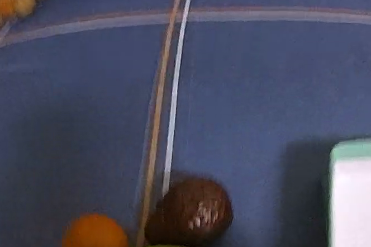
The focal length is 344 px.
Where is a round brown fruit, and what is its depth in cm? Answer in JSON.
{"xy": [190, 212], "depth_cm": 15.1}
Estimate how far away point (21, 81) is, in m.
0.257
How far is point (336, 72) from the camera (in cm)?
20.4
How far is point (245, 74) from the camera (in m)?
0.215
